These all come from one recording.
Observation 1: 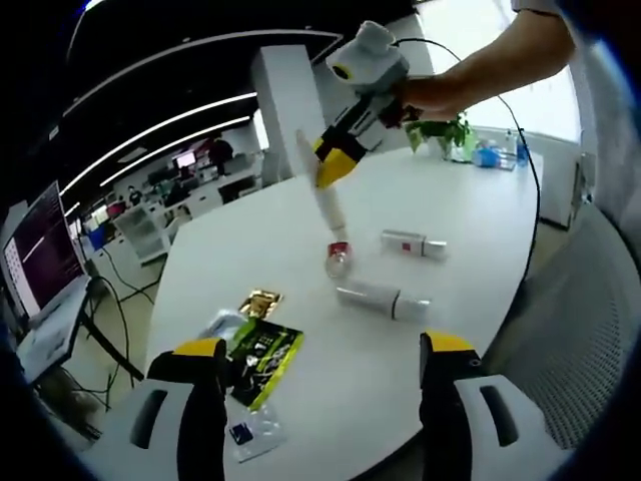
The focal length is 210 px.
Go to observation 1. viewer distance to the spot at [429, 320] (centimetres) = 21.6
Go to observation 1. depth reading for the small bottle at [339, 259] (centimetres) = 32.3
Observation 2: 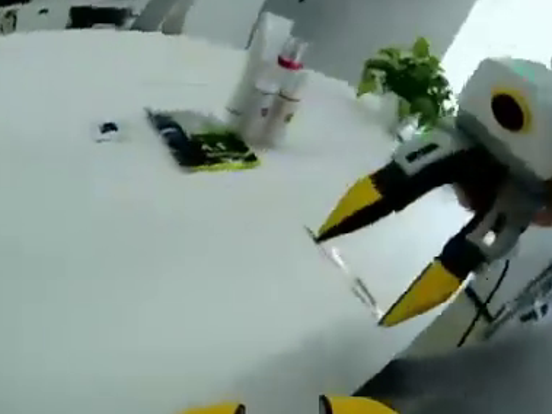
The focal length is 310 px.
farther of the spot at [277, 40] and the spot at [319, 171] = spot at [319, 171]
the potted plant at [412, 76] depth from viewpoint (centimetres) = 94.9
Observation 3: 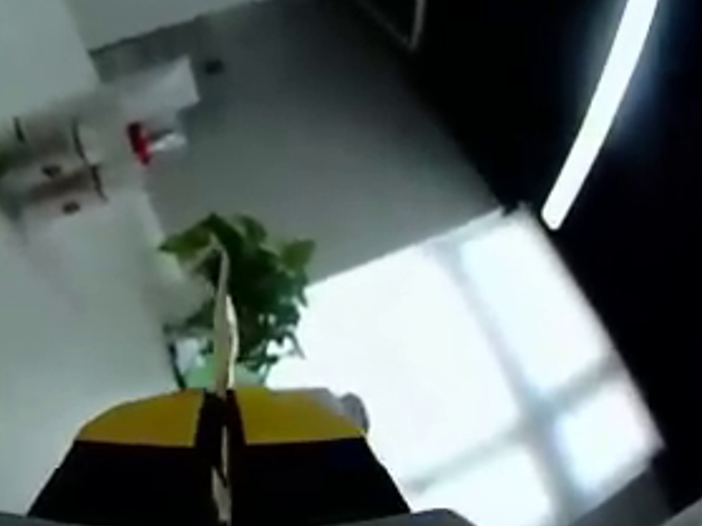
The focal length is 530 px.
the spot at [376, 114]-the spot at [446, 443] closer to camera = spot at [446, 443]
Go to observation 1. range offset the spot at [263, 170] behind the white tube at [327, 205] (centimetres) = 196.0
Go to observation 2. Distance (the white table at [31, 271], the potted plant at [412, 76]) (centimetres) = 113.7
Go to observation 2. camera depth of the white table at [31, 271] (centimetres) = 16.3
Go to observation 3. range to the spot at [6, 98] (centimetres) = 42.3
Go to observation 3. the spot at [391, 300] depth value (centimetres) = 279.0
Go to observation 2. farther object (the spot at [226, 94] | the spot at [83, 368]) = spot at [226, 94]
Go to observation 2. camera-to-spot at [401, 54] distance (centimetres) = 102.0
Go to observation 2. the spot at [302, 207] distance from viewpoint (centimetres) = 36.8
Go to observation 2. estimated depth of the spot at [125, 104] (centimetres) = 40.4
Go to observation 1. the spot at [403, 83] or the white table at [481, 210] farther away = white table at [481, 210]
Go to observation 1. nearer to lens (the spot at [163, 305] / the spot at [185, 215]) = spot at [163, 305]
